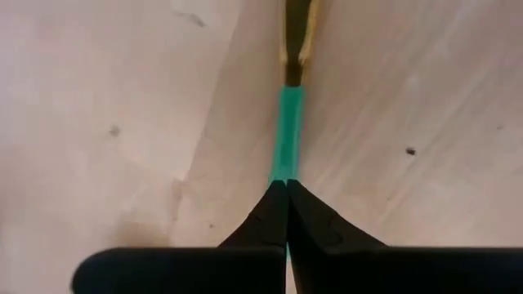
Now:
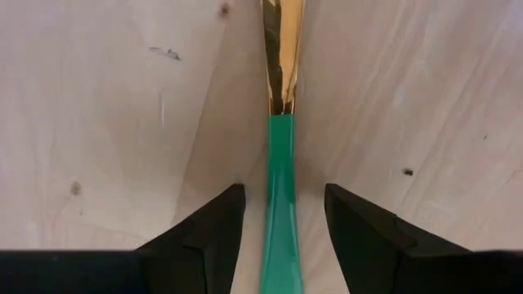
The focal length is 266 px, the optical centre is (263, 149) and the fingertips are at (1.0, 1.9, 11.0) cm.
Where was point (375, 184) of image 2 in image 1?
[377, 158]
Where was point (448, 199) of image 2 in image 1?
[446, 182]
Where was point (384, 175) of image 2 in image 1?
[387, 152]
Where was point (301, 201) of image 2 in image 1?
[306, 162]
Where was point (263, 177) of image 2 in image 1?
[272, 138]
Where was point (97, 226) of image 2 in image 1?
[130, 160]
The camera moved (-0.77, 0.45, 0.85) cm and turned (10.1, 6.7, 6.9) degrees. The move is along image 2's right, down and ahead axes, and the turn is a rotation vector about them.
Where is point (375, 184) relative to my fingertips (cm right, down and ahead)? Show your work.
Match in image 1: (377, 158)
Lens distortion: small
Without the rotation = (377, 158) rotated by (-10.1, -6.7, -6.9) degrees = (346, 193)
Disparity in x = 346 - 375 = -29 px
Pixels from centre = 346 - 263 = 83 px
Depth = (focal length * move right - pixels from centre * move ahead) / disparity = (266 * (-0.77) - 83 * 0.85) / (-29) = (-204.82 - 70.55) / (-29) = -275.37 / (-29) = 9.5 cm
Right of the camera = (x - centre x) * depth / focal length = (375 - 263) * 9.5 / 266 = 4.0 cm
Down from the camera = (y - centre y) * depth / focal length = (184 - 149) * 9.5 / 266 = 1.2 cm
From the fingertips = (right, down, depth) - fingertips = (4.0, 1.2, 9.5) - (1.0, 1.9, 11.0) = (3.0, -0.7, -1.5) cm
If I closed now, would that point be between the fingertips? maybe
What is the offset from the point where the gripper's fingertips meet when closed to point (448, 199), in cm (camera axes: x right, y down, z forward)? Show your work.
Match in image 1: (446, 182)
Lens distortion: small
Without the rotation = (446, 182) rotated by (-10.1, -6.7, -6.9) degrees = (413, 207)
Disparity in x = 413 - 448 = -35 px
Pixels from centre = 413 - 263 = 150 px
Depth = (focal length * move right - pixels from centre * move ahead) / disparity = (266 * (-0.77) - 150 * 0.85) / (-35) = (-204.82 - 127.5) / (-35) = -332.32 / (-35) = 9.5 cm
Right of the camera = (x - centre x) * depth / focal length = (448 - 263) * 9.5 / 266 = 6.6 cm
Down from the camera = (y - centre y) * depth / focal length = (199 - 149) * 9.5 / 266 = 1.8 cm
From the fingertips = (right, down, depth) - fingertips = (6.6, 1.8, 9.5) - (1.0, 1.9, 11.0) = (5.6, -0.1, -1.5) cm
If I closed now, would that point be between the fingertips? no
